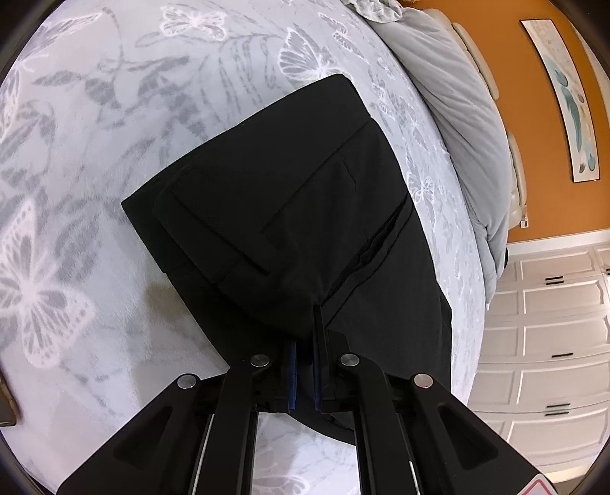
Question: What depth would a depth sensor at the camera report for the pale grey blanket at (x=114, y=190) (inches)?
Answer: The estimated depth of the pale grey blanket at (x=114, y=190) from the camera is 3.3in.

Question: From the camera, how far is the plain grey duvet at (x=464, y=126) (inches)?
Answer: The photo places the plain grey duvet at (x=464, y=126) at a depth of 22.7in.

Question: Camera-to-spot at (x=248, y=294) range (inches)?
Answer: In camera coordinates, the spot at (x=248, y=294) has a depth of 4.4in.

